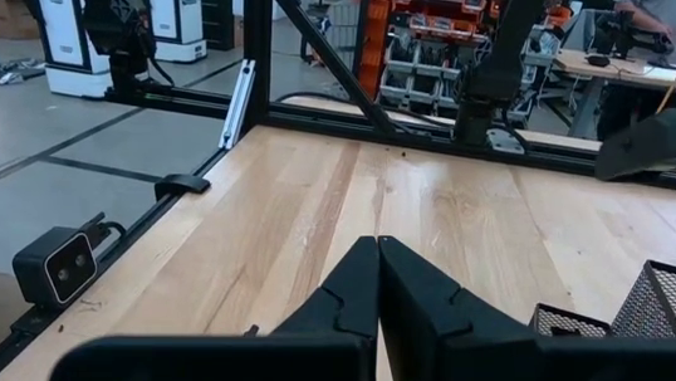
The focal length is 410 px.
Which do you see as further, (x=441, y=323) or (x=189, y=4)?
(x=189, y=4)

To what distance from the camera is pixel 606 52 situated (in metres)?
2.432

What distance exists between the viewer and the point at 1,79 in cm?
302.9

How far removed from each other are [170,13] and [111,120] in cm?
142.7

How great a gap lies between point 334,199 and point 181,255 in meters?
0.193

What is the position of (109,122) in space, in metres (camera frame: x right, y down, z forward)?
(-1.487, -0.443, 2.601)

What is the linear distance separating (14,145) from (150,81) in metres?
2.100

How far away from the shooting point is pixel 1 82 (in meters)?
3.018

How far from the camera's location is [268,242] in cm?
41.1

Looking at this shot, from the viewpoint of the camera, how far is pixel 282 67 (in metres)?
3.598

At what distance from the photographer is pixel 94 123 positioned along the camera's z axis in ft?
8.386

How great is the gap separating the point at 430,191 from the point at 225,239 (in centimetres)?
27.4

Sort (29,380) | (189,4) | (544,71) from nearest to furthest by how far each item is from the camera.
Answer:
(29,380)
(544,71)
(189,4)

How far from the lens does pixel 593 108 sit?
233.1 centimetres

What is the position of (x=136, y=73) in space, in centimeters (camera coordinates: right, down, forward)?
(-34.6, -20.1, 68.4)

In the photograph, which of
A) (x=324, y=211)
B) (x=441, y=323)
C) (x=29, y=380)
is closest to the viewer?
(x=441, y=323)

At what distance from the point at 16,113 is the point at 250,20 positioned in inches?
110.18

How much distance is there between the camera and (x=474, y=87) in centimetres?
59.4

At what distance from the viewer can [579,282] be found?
0.407 meters

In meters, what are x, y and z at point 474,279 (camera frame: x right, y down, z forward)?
(0.132, 0.086, 0.394)

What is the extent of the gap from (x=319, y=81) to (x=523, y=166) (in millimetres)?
2886

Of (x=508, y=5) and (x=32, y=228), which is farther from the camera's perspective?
(x=32, y=228)
